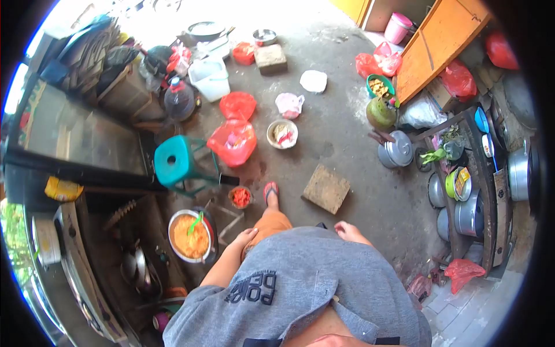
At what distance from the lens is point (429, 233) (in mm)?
1182

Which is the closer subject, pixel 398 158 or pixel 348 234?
pixel 348 234

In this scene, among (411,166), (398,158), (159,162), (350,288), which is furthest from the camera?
(411,166)

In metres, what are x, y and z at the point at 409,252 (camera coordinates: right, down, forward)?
(1.318, 0.710, 1.191)

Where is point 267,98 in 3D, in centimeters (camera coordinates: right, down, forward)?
(-2.2, -66.9, 140.5)

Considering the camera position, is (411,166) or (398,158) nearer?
(398,158)

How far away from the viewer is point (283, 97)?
51.57 inches

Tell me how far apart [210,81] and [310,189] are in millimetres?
1085

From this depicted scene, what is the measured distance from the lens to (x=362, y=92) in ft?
4.461

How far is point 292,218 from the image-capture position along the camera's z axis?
128.1cm

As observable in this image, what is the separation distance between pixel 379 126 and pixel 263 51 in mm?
1244

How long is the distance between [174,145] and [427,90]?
6.037ft

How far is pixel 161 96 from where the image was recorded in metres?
1.354

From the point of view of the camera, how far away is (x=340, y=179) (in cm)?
115.5

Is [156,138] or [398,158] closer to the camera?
[398,158]

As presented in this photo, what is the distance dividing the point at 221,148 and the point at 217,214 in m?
0.471

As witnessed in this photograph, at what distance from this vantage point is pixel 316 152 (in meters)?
1.314

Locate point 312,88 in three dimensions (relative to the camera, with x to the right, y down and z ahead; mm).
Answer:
(365, -778, 1394)

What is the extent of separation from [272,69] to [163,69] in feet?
3.266

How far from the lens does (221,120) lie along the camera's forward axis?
1434mm

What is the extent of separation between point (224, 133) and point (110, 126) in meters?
0.939

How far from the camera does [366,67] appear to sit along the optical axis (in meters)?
1.304

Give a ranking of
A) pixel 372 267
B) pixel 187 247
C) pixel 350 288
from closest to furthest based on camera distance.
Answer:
pixel 350 288 < pixel 372 267 < pixel 187 247
